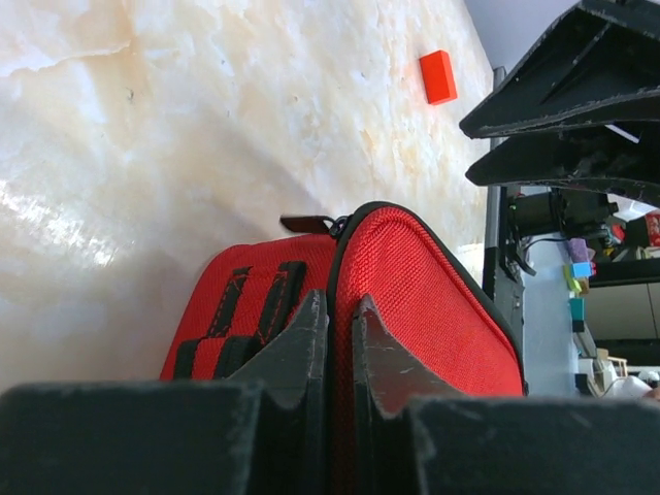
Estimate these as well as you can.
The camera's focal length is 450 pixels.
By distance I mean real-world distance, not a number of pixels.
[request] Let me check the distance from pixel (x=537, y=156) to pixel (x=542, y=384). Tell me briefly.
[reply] Estimated: 0.569m.
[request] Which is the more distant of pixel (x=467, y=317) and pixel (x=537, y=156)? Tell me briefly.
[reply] Pixel (x=537, y=156) lies farther out.
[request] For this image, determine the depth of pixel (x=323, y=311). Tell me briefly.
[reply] The depth is 0.124m.
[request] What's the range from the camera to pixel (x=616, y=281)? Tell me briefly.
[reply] Maybe 4.059m.
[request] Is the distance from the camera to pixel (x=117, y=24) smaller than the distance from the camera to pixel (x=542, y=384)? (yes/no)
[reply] Yes
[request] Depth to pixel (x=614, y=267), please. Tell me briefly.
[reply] I'd estimate 4.232m.
